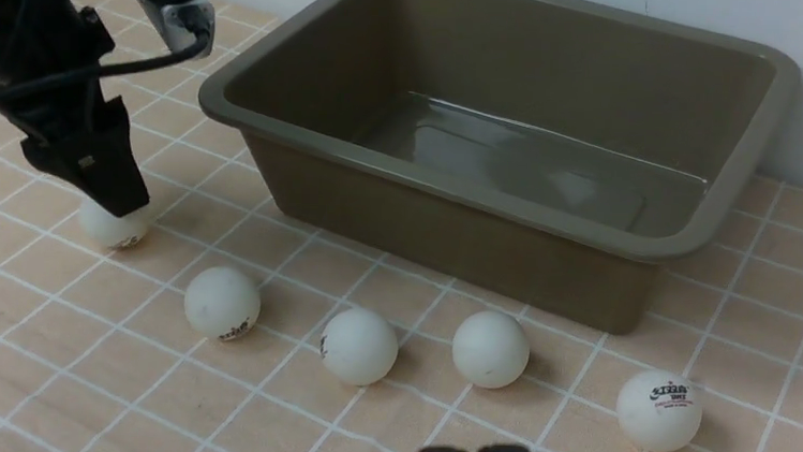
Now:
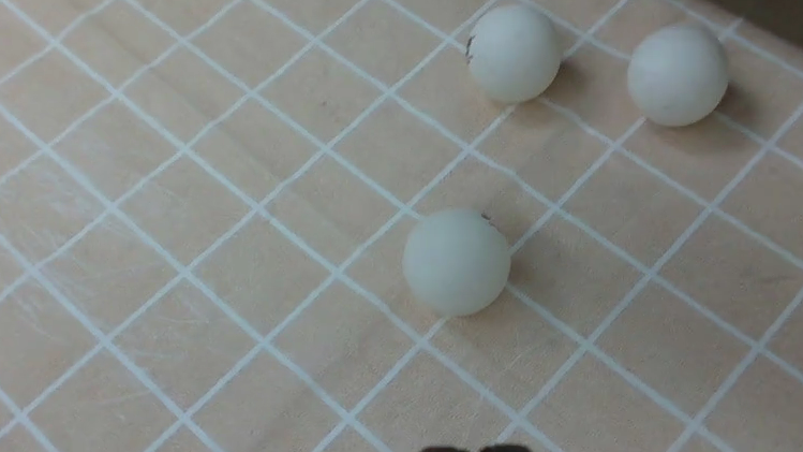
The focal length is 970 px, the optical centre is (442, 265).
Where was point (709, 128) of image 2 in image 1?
[522, 386]
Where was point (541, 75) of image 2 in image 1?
[384, 360]
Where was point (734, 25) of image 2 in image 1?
[524, 310]
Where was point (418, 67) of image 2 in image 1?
[279, 368]
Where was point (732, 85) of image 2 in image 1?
[532, 353]
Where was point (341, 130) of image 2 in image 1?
[218, 426]
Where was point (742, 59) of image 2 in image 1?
[535, 333]
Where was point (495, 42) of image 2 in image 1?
[345, 337]
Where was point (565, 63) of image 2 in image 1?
[401, 350]
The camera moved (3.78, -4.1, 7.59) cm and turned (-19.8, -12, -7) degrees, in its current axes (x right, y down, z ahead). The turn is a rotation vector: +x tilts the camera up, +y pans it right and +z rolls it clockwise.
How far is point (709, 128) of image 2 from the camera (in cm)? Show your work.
Match in image 1: (522, 386)
Lens distortion: small
Corrected for the turn = (522, 386) rotated by (19.8, 12, 7) degrees = (743, 67)
Disparity in y = 67 - 128 = -61 px
Pixels from centre = 67 - 265 = -198 px
Depth = (focal length · move down - pixels from centre · move ahead) / disparity = (970 · (-4.1) - (-198) · 7.59) / (-61) = (-3977 - (-1502.82)) / (-61) = -2474.18 / (-61) = 40.6 cm
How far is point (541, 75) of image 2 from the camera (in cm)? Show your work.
Match in image 1: (384, 360)
Lens distortion: small
Corrected for the turn = (384, 360) rotated by (19.8, 12, 7) degrees = (601, 23)
Disparity in x = 601 - 541 = 60 px
Pixels from centre = 601 - 442 = 159 px
Depth = (focal length · move right - pixels from centre · move ahead) / disparity = (970 · 3.78 - 159 · 7.59) / 60 = (3666.6 - 1206.81) / 60 = 2459.79 / 60 = 41.0 cm
